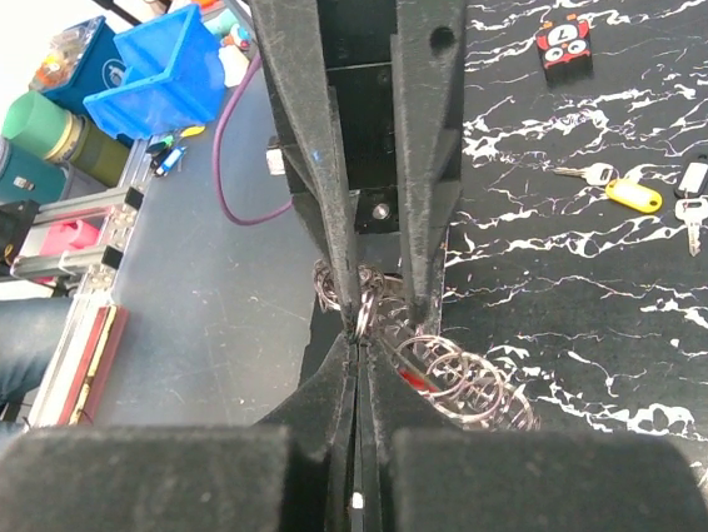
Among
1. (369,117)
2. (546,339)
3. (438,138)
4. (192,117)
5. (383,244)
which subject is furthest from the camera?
(192,117)

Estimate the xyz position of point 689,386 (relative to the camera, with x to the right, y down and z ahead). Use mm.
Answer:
(254, 91, 359)

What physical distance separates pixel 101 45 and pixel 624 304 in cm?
230.6

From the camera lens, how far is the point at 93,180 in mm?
2163

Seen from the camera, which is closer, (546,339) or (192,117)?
(546,339)

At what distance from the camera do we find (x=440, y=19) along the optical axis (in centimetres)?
14.2

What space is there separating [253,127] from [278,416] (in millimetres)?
737

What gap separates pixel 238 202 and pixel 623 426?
54.6 cm

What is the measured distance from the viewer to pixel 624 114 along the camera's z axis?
479 mm

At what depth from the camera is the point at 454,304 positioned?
18.82 inches

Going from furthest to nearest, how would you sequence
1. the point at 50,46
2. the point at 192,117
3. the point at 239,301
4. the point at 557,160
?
the point at 50,46 → the point at 192,117 → the point at 239,301 → the point at 557,160

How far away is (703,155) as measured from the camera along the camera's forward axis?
0.427 metres

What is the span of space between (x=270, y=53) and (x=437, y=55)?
4.9 cm

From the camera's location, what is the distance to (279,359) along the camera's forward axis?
0.550m

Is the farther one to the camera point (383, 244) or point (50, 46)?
point (50, 46)

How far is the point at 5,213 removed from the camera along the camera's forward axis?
35.52 inches

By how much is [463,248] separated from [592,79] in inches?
8.97

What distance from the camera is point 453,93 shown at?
149 mm

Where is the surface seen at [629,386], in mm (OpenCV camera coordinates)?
(218, 95, 378)

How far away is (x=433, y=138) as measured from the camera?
14.4cm

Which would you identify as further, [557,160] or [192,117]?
[192,117]

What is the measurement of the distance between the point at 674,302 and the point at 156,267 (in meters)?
0.649

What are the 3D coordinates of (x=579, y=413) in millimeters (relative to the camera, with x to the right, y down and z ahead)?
(182, 119, 386)
